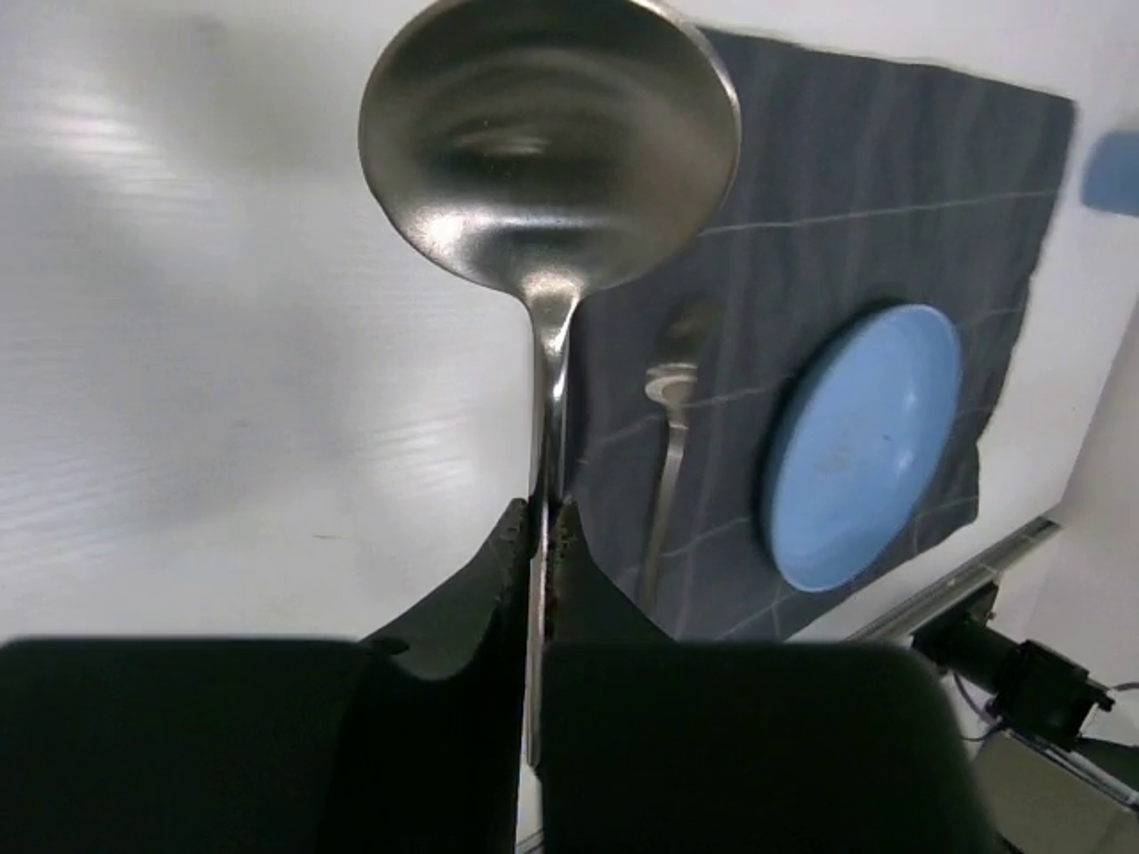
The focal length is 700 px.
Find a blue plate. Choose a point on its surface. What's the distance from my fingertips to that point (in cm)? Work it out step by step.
Where the fingertips would meet: at (541, 511), depth: about 14.9 cm
Blue plate: at (864, 427), depth: about 48.2 cm
Forward = object depth - fingertip depth = 48.2 - 14.9 = 33.3 cm
Right of the fingertips: about 21.0 cm
Down from the fingertips: about -2.1 cm
Total distance = sqrt(forward^2 + right^2 + down^2) = sqrt(33.3^2 + 21.0^2 + (-2.1)^2) = 39.4 cm
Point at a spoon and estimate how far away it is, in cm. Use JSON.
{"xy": [552, 141], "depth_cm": 9.7}
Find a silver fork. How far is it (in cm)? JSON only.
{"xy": [670, 378], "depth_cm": 34.1}
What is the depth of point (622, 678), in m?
0.033
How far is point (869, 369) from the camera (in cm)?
45.6
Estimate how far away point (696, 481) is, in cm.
38.5
